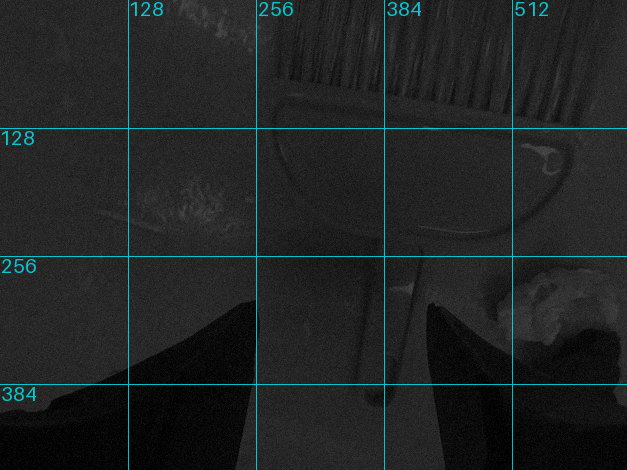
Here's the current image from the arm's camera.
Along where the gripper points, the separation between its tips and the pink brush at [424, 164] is 0.055 metres.
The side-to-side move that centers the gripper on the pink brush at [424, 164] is 0.031 metres right.
